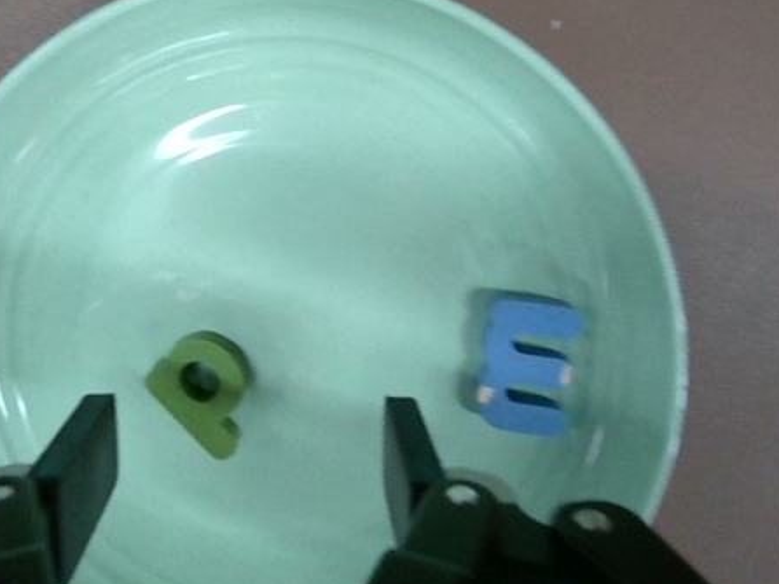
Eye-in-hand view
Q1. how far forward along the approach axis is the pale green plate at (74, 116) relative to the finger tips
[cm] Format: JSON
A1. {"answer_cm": 2.0}

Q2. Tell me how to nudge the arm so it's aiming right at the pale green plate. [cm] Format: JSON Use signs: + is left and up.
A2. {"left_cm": 4.6, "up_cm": 8.1}

